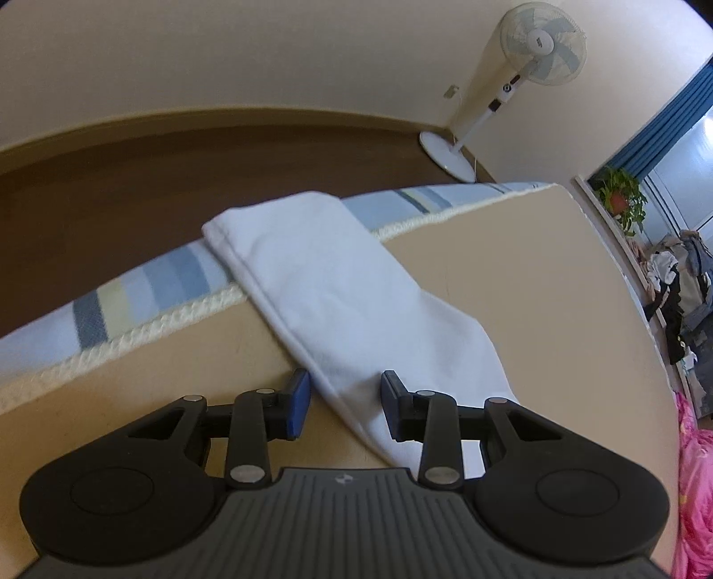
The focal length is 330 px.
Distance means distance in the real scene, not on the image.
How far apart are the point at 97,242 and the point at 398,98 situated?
4.542ft

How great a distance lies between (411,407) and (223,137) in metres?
1.199

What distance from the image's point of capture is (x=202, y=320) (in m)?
0.161

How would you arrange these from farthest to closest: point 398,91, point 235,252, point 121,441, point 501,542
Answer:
1. point 398,91
2. point 235,252
3. point 121,441
4. point 501,542

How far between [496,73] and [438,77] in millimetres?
361

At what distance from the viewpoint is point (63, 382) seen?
0.358 ft

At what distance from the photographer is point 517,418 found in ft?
0.278

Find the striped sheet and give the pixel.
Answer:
(134, 285)

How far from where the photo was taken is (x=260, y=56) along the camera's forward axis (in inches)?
33.52

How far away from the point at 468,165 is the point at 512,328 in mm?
1688

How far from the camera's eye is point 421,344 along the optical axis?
0.206 metres

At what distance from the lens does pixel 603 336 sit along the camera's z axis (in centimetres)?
47.8

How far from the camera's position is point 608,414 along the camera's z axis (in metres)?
0.353

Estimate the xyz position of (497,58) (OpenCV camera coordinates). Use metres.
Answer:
(0.782, -1.228, 1.253)

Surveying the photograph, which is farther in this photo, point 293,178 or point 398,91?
point 398,91

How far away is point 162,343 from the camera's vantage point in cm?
14.5

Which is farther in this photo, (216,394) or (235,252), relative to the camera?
(235,252)

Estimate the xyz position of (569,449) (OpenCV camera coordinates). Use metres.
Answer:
(0.054, 0.037, 0.061)
